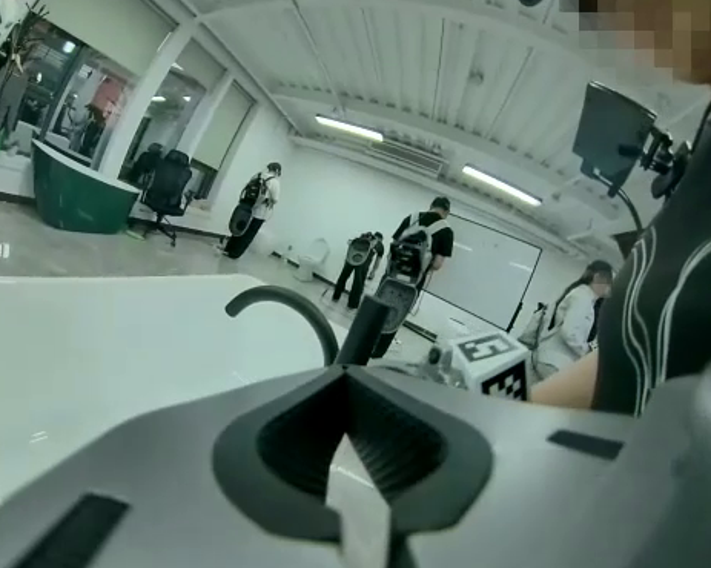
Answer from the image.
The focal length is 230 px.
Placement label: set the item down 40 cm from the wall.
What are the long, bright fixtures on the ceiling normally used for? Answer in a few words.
lighting the room
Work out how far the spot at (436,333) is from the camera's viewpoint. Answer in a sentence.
From the lens, the spot at (436,333) is about 3.83 m away.
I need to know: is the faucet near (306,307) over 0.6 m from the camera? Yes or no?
No.
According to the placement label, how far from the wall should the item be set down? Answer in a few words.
40 cm
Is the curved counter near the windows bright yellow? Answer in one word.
no
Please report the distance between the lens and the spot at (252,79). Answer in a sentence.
The spot at (252,79) appears at a camera distance of 2.43 m.
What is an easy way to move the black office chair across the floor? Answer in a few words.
roll it on its wheels
